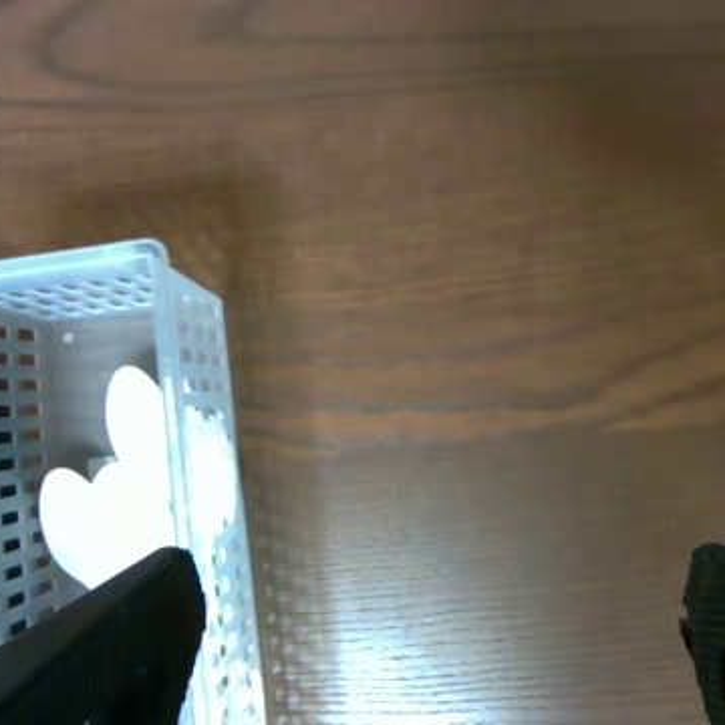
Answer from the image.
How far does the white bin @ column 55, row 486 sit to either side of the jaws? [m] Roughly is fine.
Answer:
Left: 0.20 m
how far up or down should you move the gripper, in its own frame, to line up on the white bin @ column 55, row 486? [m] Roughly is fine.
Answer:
Down: 0.13 m
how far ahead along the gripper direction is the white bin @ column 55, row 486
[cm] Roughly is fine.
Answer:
21 cm
